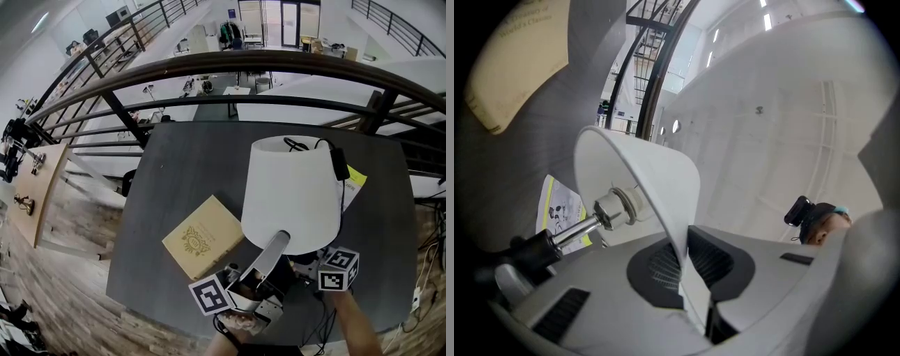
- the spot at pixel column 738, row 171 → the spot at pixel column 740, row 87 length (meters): 2.22
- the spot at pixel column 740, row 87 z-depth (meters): 2.00
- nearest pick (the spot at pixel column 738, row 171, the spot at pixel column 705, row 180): spot at pixel column 738, row 171
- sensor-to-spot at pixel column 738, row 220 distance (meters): 2.25
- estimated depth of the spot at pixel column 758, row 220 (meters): 1.85
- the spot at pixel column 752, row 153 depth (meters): 2.03
